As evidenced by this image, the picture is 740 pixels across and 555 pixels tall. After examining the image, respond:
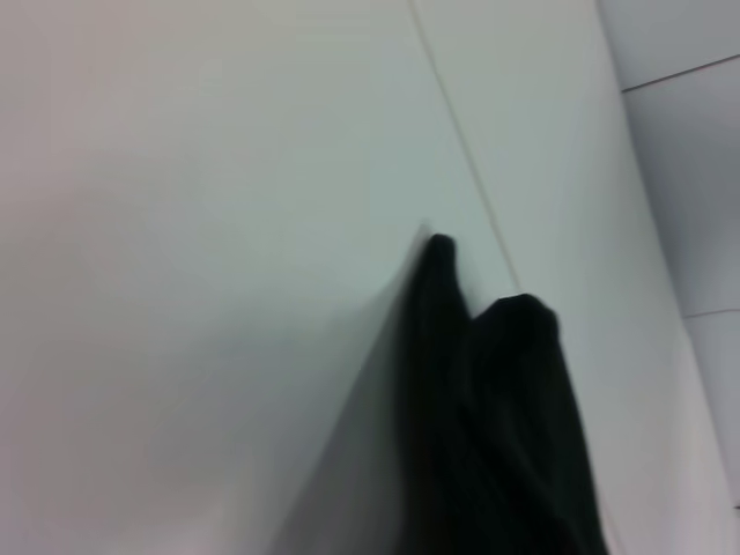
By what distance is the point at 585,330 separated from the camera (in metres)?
0.538

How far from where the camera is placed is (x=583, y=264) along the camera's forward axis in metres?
0.568

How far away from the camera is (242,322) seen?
7.86 inches

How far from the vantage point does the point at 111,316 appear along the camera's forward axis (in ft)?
0.529

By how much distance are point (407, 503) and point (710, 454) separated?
2.963 ft

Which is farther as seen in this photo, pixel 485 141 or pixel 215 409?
pixel 485 141

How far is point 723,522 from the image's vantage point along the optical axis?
0.996 metres

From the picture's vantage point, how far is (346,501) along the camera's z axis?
0.745 ft

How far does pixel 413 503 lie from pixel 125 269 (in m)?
0.149

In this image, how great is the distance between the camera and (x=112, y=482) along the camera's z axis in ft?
0.503

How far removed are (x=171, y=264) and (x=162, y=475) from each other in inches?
2.05

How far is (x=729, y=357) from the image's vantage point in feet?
3.435

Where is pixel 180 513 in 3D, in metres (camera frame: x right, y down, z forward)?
(-0.043, 0.055, 0.168)

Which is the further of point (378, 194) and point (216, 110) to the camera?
point (378, 194)

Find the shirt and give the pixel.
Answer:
[497,439]

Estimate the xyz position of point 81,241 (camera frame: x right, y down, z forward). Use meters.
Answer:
(-0.062, -0.009, 0.158)

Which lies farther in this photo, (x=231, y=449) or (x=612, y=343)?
(x=612, y=343)

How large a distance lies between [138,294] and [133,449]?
0.036 m
